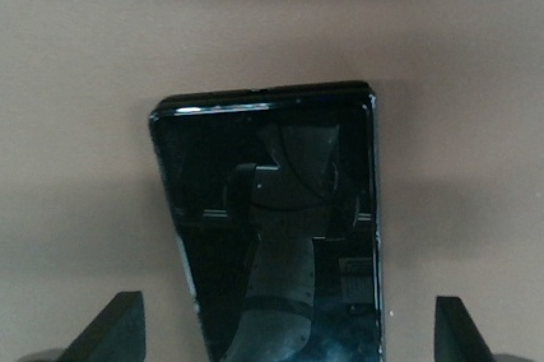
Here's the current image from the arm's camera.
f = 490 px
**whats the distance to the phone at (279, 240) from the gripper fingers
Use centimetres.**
The Euclidean distance from the gripper fingertips to the phone at (279, 240) is 2.2 centimetres.

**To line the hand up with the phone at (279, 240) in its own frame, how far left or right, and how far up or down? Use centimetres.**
Aligning the claw with the phone at (279, 240) in the end effector's frame takes 0.5 centimetres left and 2.0 centimetres up.

